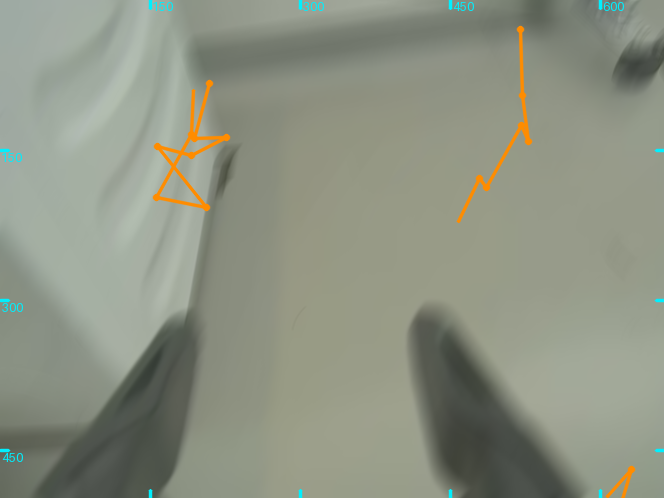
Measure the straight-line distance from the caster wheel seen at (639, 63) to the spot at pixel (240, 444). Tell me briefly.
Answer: Looks like 72.7 cm.
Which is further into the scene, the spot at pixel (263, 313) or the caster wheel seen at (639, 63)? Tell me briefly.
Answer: My answer is the caster wheel seen at (639, 63).
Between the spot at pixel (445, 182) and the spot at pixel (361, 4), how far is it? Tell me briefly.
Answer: My estimate is 33.8 cm.
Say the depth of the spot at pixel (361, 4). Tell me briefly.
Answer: Estimated at 83.4 cm.
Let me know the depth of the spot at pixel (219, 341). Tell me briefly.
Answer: The depth is 56.9 cm.
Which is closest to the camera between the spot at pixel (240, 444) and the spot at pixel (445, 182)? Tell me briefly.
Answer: the spot at pixel (240, 444)
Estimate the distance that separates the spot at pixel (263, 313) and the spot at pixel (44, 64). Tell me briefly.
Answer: My estimate is 33.4 cm.
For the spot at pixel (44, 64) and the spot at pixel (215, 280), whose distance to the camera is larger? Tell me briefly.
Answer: That would be the spot at pixel (215, 280).
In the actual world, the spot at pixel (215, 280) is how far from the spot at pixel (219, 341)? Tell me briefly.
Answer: Estimated: 8.9 cm.
